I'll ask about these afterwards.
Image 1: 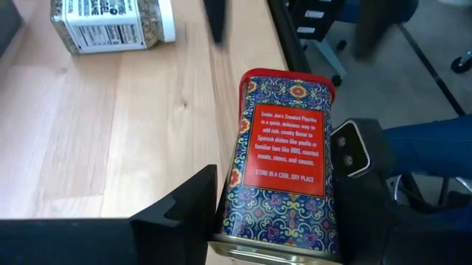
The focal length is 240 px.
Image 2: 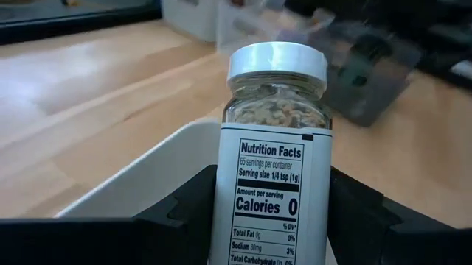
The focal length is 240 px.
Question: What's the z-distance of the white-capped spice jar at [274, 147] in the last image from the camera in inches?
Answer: 3.3

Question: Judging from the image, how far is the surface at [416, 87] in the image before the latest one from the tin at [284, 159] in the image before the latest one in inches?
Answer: 86.3

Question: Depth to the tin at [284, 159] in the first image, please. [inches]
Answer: 3.7

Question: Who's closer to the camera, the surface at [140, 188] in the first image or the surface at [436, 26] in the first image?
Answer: surface at [140, 188] in the first image

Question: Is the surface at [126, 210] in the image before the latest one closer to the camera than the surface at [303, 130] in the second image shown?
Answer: No.

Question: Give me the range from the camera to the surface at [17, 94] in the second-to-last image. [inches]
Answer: 8.3

